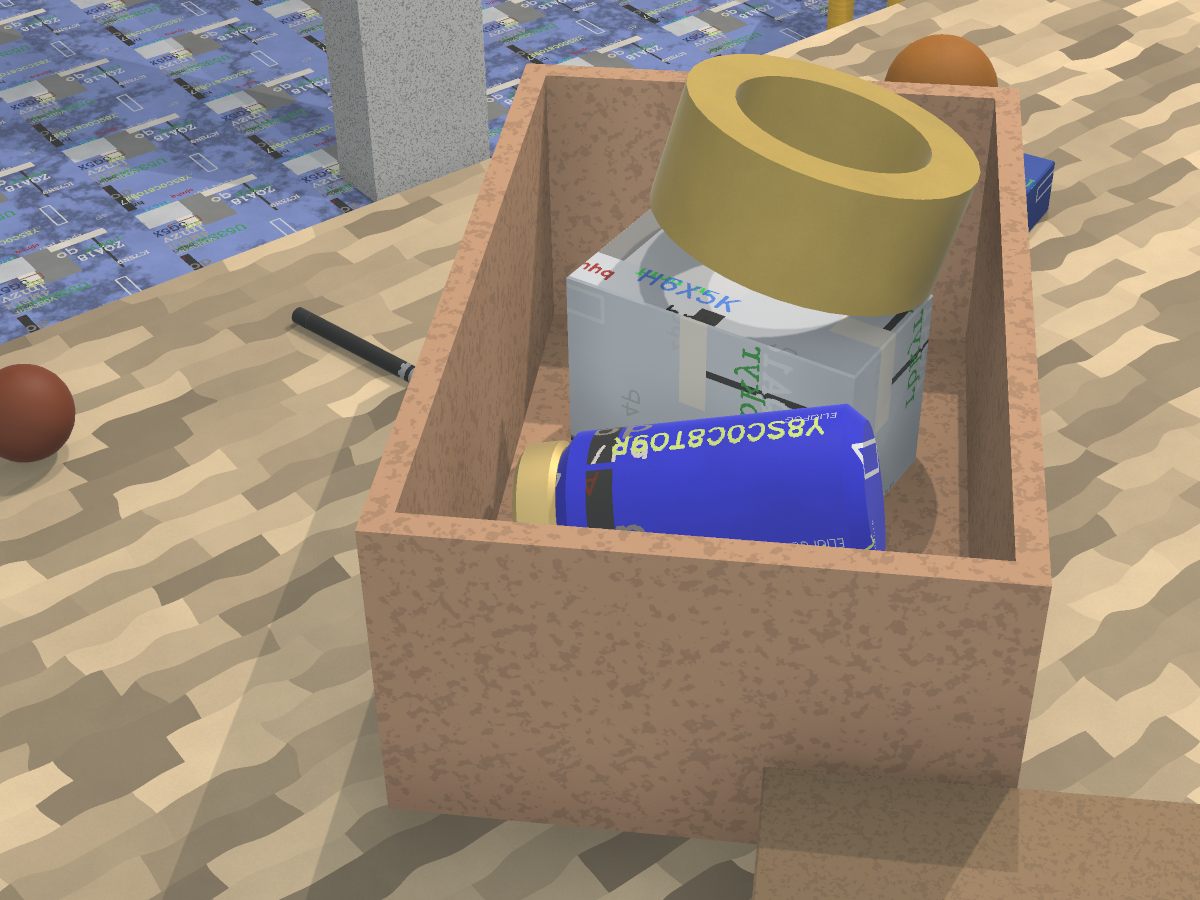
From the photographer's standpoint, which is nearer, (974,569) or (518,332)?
(974,569)

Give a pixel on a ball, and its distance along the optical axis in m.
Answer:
(33,413), 0.766 m

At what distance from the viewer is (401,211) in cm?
94.3

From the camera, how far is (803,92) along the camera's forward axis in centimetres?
74.8

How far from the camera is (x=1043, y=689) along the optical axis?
0.681m

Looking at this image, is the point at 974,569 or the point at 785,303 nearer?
the point at 974,569

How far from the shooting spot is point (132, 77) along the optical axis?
2.593m

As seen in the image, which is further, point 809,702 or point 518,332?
point 518,332

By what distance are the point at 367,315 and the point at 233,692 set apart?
238mm

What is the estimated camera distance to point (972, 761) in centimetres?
59.1

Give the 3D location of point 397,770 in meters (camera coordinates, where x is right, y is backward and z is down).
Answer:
(-0.066, -0.630, 0.104)

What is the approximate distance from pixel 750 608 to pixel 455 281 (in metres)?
0.177

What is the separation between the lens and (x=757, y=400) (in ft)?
2.365

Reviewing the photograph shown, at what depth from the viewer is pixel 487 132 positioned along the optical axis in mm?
2370

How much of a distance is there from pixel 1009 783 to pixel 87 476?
1.286 ft

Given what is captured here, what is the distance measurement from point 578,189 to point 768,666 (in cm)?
30.7

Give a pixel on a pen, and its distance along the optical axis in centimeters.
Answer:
(353, 343), 84.3 centimeters

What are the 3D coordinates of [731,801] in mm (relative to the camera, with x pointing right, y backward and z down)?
(42, -617, 111)

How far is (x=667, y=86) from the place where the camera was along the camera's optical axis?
78.9cm
